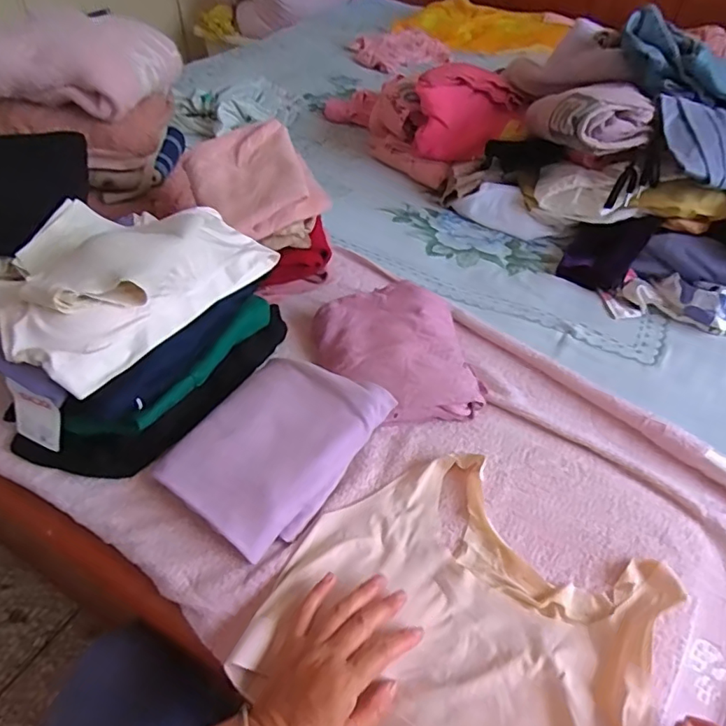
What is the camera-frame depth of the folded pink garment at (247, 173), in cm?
73.6
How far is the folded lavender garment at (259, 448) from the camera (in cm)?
55.6
